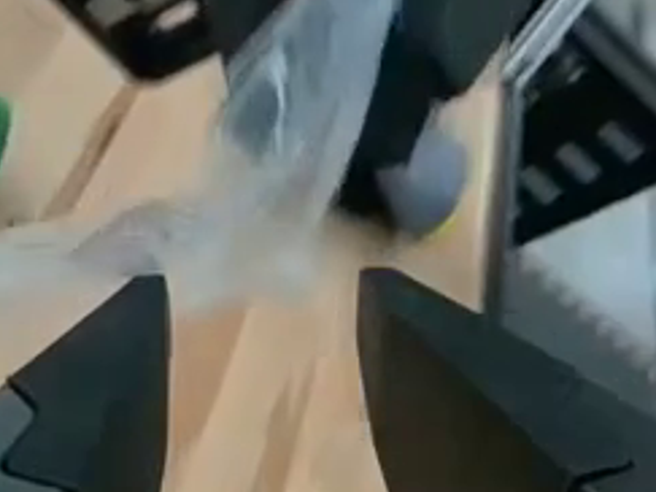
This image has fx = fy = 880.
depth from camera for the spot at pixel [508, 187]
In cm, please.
Close to 59.7 cm.
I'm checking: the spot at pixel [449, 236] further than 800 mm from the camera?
no
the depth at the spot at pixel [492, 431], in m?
0.074 m.
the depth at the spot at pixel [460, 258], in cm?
Its depth is about 52.5 cm.
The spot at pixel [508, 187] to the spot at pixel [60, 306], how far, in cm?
Approximately 35.2 cm.
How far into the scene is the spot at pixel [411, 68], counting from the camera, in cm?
I'd estimate 14.8 cm.
